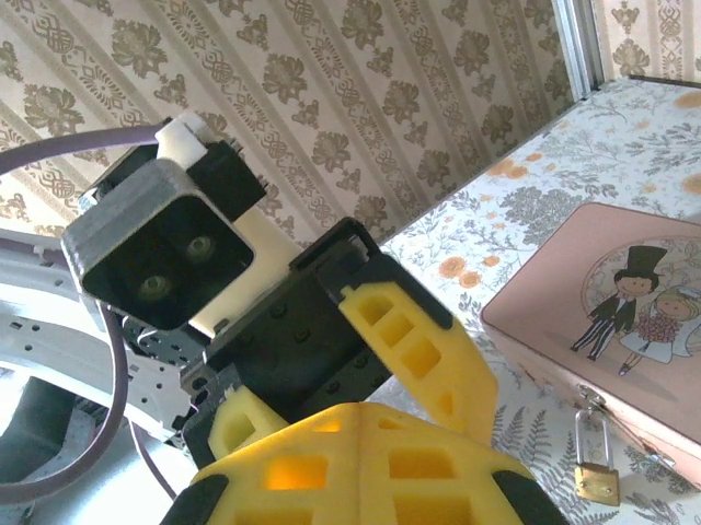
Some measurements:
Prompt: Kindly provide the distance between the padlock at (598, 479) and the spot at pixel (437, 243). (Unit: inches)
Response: Roughly 15.2 inches.

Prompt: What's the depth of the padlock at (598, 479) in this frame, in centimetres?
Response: The padlock at (598, 479) sits about 32.8 centimetres away.

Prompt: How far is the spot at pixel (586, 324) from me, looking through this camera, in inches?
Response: That's 13.9 inches.

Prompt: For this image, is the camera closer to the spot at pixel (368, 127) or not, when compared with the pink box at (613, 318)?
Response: no

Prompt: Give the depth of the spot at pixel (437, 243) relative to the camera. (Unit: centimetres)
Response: Roughly 65.5 centimetres from the viewpoint.

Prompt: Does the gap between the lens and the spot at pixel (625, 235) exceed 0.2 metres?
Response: yes

